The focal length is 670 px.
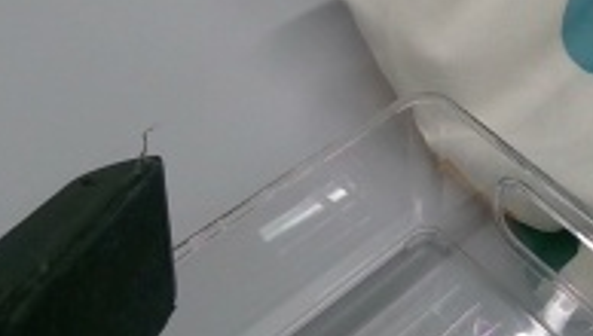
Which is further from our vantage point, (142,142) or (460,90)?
(142,142)

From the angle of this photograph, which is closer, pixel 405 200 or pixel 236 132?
pixel 405 200

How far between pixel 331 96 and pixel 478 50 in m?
0.084

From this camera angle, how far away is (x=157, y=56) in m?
0.351

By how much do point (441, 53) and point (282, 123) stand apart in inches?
3.44

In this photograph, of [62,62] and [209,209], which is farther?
[62,62]

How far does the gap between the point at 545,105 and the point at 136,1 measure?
0.796 feet

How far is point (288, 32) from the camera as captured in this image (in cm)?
34.8

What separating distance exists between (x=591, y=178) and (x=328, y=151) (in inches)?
3.45

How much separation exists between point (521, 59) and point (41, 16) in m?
0.269

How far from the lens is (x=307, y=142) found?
11.79 inches

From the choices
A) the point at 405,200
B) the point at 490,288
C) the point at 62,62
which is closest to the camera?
the point at 490,288

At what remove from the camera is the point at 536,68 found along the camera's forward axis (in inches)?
9.60

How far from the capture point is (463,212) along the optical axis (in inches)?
10.31

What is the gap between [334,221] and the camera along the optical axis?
10.64 inches

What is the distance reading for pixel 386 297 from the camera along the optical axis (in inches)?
9.63

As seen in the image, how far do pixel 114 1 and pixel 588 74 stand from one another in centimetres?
26.5

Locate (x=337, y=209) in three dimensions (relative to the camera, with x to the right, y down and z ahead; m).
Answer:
(0.018, 0.017, 0.274)

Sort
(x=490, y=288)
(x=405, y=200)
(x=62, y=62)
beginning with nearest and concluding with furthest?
1. (x=490, y=288)
2. (x=405, y=200)
3. (x=62, y=62)

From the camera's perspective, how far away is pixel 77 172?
0.309 metres

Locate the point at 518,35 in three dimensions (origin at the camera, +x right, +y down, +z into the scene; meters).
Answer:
(0.087, -0.052, 0.250)

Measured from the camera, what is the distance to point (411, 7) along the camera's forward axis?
0.867 feet

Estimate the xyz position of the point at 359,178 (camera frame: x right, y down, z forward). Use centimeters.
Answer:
(2.7, 0.4, 28.2)
